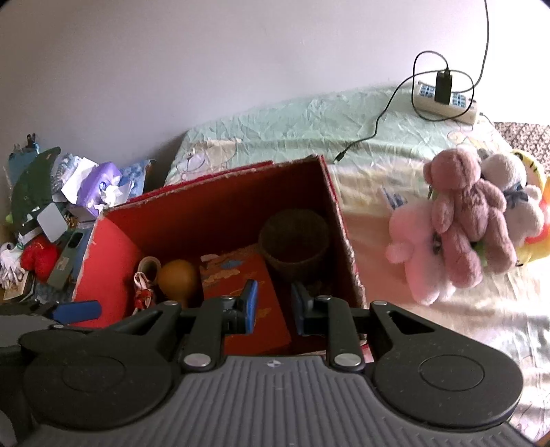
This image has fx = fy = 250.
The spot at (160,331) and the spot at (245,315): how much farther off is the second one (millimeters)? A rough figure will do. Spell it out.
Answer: twenty-six millimetres
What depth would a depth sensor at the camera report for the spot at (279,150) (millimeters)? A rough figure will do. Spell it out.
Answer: four hundred eighty-seven millimetres
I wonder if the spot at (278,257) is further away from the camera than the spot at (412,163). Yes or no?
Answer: no
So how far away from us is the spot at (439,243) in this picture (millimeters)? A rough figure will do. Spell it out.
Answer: two hundred thirty-eight millimetres
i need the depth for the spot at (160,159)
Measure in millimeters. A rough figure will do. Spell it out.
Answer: seven hundred twenty-one millimetres
